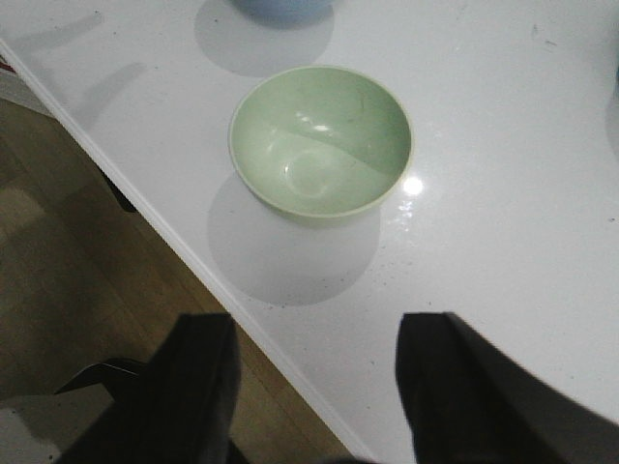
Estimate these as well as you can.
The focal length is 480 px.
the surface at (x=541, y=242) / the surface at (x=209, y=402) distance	355 millimeters.
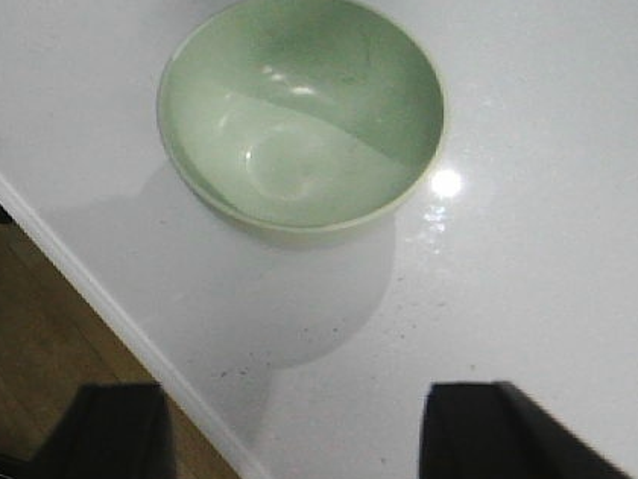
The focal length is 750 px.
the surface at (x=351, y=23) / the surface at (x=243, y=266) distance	130 millimeters.
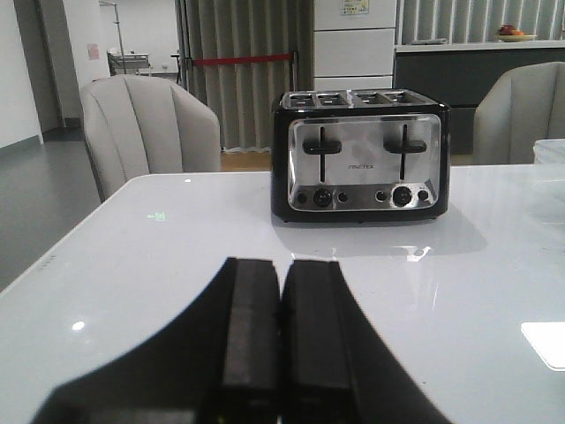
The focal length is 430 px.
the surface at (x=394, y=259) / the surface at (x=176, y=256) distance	285 millimeters.
